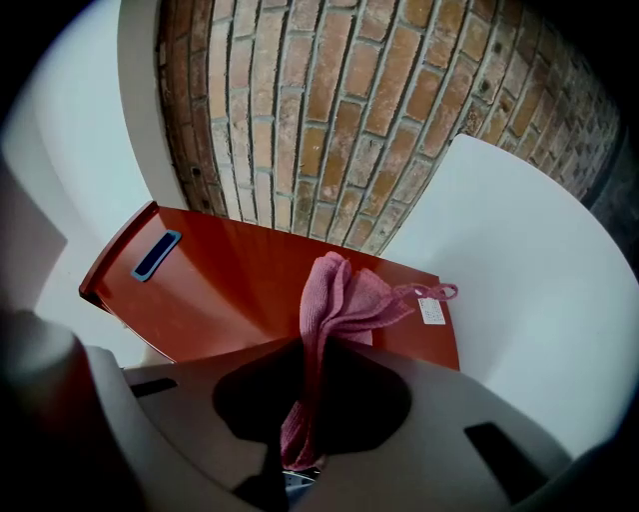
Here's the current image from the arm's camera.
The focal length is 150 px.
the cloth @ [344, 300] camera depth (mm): 114
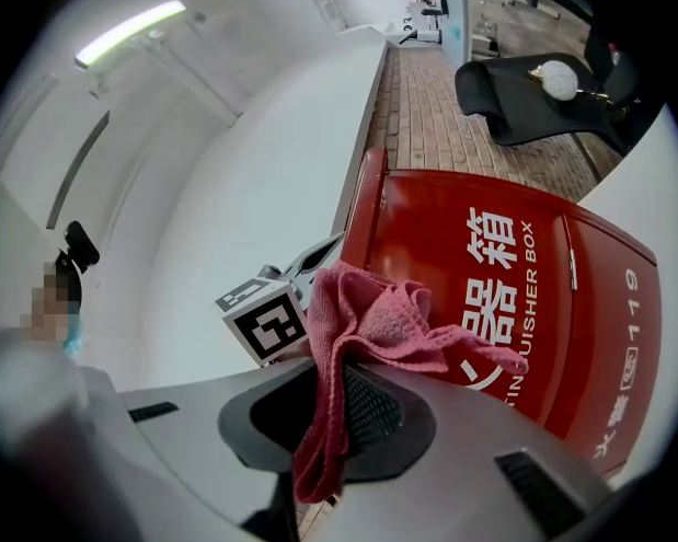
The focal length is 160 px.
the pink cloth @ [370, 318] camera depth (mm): 105
